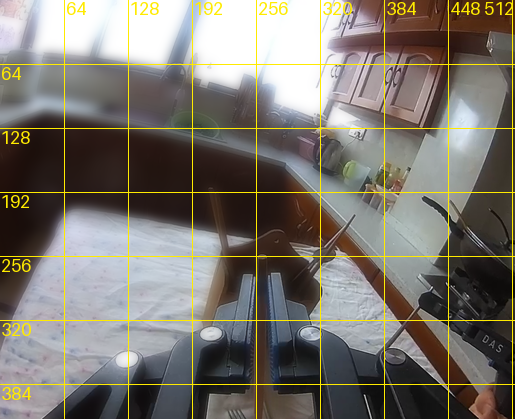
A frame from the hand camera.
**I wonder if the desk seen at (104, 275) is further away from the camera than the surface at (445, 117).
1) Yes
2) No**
2

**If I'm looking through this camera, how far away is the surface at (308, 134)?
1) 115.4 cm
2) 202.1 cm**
2

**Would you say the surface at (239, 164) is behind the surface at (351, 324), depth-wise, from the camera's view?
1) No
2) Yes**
2

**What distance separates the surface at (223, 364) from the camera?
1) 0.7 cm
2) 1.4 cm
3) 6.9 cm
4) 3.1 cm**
3

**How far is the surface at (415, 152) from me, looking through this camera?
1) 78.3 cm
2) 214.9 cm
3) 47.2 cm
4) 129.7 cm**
4

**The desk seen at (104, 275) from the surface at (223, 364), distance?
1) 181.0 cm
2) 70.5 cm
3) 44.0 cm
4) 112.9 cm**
3

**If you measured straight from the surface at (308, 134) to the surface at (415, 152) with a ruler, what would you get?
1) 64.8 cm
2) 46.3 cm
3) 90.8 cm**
3

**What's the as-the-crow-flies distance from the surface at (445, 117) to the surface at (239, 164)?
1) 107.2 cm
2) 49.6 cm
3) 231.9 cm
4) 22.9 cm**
1

